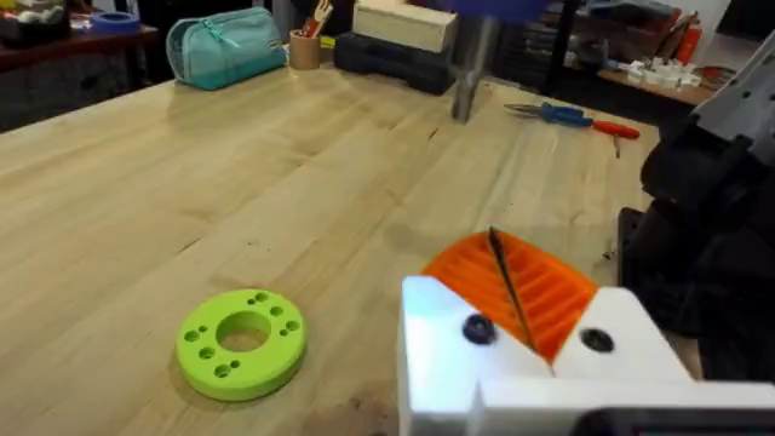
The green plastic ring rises 1.9 cm from the table.
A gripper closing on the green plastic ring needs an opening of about 8.7 cm.
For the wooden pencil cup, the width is 5.6 cm.
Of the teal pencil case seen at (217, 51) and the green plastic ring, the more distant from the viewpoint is the teal pencil case.
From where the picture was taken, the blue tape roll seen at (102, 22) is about 111.2 cm away.
